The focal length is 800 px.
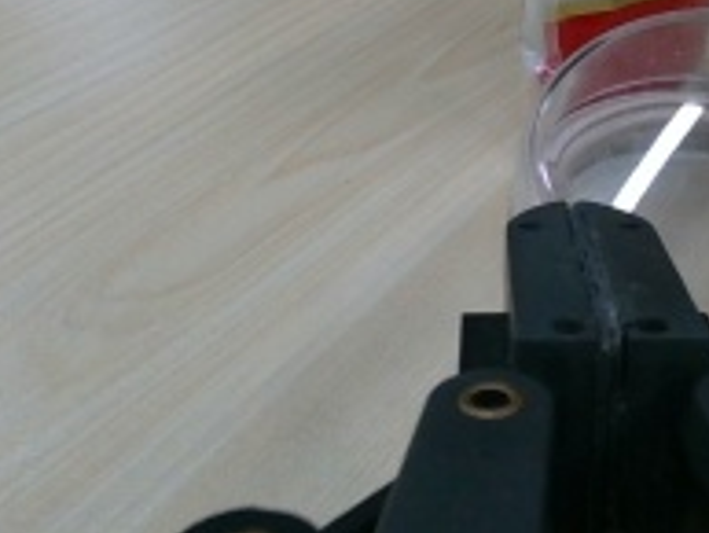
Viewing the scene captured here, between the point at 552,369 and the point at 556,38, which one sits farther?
the point at 556,38

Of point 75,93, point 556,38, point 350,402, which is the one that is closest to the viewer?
point 350,402

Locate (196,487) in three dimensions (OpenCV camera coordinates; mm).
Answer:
(-39, 56, 221)

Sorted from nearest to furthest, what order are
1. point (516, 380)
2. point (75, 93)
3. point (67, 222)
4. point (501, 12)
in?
point (516, 380) < point (67, 222) < point (75, 93) < point (501, 12)

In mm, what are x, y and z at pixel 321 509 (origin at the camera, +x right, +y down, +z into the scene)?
(-7, 62, 214)

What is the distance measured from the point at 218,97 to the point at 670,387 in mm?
287

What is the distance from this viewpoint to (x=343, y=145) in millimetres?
312

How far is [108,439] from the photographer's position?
235 mm

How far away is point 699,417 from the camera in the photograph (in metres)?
0.068

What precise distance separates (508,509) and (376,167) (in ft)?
0.818

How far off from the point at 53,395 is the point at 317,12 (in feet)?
0.712

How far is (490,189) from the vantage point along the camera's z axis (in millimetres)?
289

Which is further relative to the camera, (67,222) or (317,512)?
(67,222)

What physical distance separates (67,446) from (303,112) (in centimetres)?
15.5

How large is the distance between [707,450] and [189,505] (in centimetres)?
17.4

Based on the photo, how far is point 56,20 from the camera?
38.6 centimetres

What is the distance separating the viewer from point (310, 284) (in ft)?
0.870

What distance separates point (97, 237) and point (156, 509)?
10.5 cm

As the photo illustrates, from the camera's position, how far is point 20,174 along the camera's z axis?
31.3 cm

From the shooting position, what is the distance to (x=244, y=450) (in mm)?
228

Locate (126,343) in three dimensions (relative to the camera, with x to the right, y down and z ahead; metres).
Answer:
(-0.065, 0.022, 0.256)

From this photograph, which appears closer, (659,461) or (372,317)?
(659,461)

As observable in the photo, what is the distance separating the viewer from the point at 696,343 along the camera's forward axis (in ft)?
0.247
